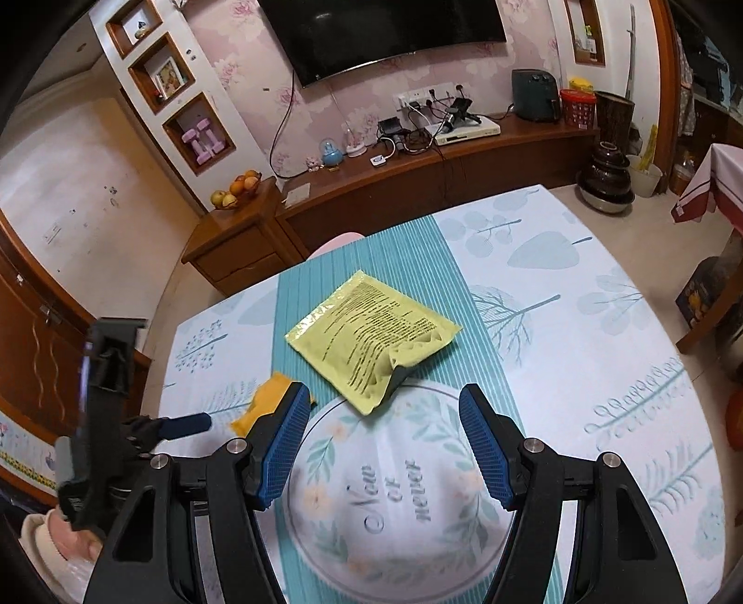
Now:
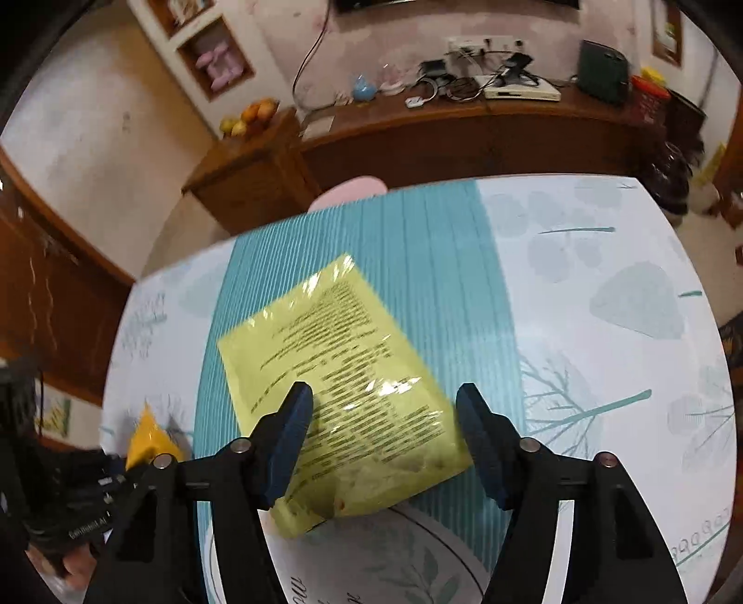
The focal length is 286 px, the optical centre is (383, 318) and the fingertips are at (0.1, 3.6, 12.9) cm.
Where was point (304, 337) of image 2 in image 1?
[348, 308]
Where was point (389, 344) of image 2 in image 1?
[397, 301]
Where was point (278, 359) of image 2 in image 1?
[336, 322]
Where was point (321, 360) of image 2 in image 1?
[363, 314]
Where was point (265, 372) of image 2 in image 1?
[329, 332]
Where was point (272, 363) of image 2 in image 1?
[332, 327]
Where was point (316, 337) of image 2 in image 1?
[356, 306]
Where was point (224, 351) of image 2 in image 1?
[291, 339]
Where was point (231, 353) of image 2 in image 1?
[299, 338]
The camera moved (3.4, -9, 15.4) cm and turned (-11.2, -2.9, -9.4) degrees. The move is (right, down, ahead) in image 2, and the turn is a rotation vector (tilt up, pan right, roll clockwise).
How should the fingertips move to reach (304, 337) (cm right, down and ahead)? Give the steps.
Same point in image 1: (348, 308)
Lens distortion: small
Without the rotation = (348, 308) rotated by (11.2, 2.9, 9.4) degrees = (369, 247)
Disparity in y = 247 − 337 = -90 px
Pixels from centre = 247 − 318 = -71 px
Depth = (focal length × move down − pixels from centre × move ahead) / disparity = (286 × (-9) − (-71) × 15.4) / (-90) = (-2574 − (-1093.4)) / (-90) = -1480.6 / (-90) = 16.5 cm
Right of the camera ≈ -4.7 cm
Down from the camera ≈ 1.1 cm
From the fingertips = (right, down, depth) − fingertips = (-4.7, 1.1, 16.5) − (0.1, 3.6, 12.9) = (-4.8, -2.5, 3.6) cm
Between the fingers? no
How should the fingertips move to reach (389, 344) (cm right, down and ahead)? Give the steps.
Same point in image 1: (397, 301)
Lens distortion: small
Without the rotation = (397, 301) rotated by (11.2, 2.9, 9.4) degrees = (420, 247)
Disparity in y = 247 − 344 = -97 px
Pixels from centre = 247 − 318 = -71 px
Depth = (focal length × move down − pixels from centre × move ahead) / disparity = (286 × (-9) − (-71) × 15.4) / (-97) = (-2574 − (-1093.4)) / (-97) = -1480.6 / (-97) = 15.3 cm
Right of the camera = (x − centre x) × depth / focal length = (389 − 383) × 15.3 / 286 = 0.3 cm
Down from the camera = (y − centre y) × depth / focal length = (344 − 318) × 15.3 / 286 = 1.4 cm
From the fingertips = (right, down, depth) − fingertips = (0.3, 1.4, 15.3) − (0.1, 3.6, 12.9) = (0.2, -2.2, 2.4) cm
Between the fingers? no
